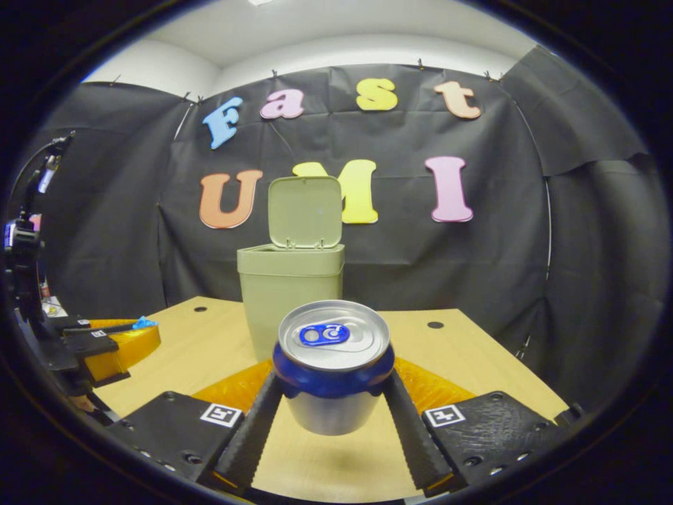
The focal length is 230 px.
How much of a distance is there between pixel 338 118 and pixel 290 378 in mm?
1077

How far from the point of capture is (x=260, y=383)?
9.5cm

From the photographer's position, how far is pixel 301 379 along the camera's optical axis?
0.276ft

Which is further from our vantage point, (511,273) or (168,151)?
(168,151)

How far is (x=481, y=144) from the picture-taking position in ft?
2.24

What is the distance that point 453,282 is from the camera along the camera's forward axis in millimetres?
794

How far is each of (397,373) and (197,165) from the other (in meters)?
1.26

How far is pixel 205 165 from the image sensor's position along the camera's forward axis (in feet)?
3.01

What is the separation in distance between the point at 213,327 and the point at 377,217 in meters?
0.75

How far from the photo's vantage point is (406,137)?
2.637 feet

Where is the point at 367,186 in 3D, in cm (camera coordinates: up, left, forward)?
(30.3, -12.5, 86.1)

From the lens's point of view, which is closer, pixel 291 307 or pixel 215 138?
pixel 291 307

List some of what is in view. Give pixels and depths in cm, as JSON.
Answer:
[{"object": "pop can", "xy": [334, 365], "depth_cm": 8.4}]

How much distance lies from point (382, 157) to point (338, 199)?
0.46 metres

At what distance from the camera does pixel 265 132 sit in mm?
902

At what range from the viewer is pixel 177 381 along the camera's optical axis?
1.007 ft

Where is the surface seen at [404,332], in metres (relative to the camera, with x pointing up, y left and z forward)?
(-0.279, -0.211, 0.626)
